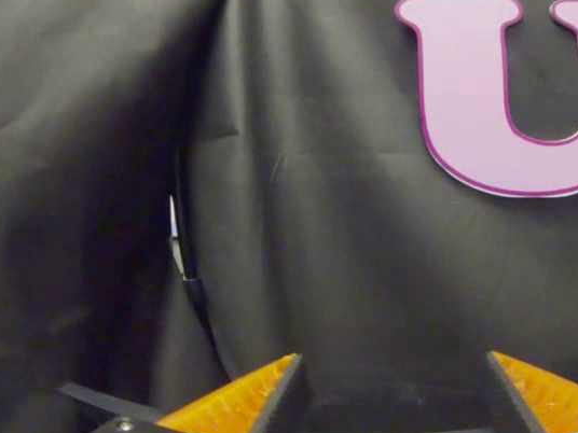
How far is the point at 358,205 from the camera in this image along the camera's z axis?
1.123 ft

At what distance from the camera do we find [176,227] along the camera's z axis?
15.43 inches

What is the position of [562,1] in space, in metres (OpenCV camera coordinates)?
(0.273, -0.290, 0.233)

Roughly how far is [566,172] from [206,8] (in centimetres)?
45.2

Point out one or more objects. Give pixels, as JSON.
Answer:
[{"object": "dark cable", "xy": [190, 270]}]

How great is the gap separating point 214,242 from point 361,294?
16.8 centimetres

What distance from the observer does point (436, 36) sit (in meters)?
0.297

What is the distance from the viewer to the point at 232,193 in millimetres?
368

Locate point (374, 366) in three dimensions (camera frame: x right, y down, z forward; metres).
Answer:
(0.083, 0.188, 0.344)

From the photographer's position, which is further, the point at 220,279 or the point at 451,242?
the point at 220,279

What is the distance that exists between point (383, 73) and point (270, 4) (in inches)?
6.98

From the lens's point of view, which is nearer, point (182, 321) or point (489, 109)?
point (489, 109)

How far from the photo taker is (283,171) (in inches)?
14.20

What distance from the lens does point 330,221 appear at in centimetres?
35.1

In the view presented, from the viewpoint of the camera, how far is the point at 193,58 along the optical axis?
355mm

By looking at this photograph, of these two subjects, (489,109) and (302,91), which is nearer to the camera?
(489,109)

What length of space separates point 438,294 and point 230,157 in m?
0.268

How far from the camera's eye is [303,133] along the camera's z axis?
355 mm
